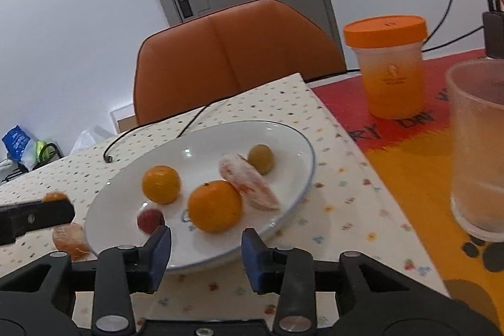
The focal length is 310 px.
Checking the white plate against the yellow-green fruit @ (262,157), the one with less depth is the yellow-green fruit.
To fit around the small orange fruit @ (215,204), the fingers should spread 4.2 cm.
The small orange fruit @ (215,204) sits 23.1 cm from the camera.
